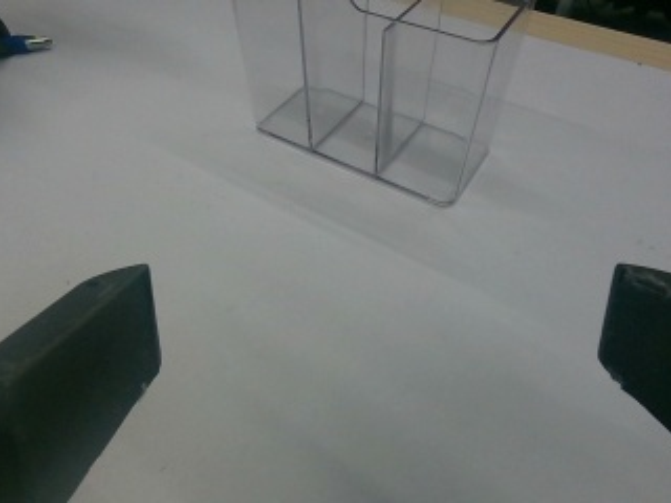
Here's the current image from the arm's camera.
i need the depth for the surface at [393, 183] Answer: 9.5 in
Using depth, how far is the organizer near [384, 95] from the surface at [393, 183]? Answer: 2.1 in
The surface at [250, 462] and the surface at [231, 242]: distance? Answer: 4.0 in
Not the pixel distance, the real one: how far is the surface at [630, 478] from the surface at [284, 78]? Answer: 8.7 in
Tell me the distance between the surface at [653, 474] and the surface at [330, 374]. Answer: 4.5 in
Which sits in front relative to the camera, the surface at [630, 478] or the surface at [284, 78]? Answer: the surface at [630, 478]
From this vantage point, how far off is the surface at [250, 462]? Answer: 6.1 in
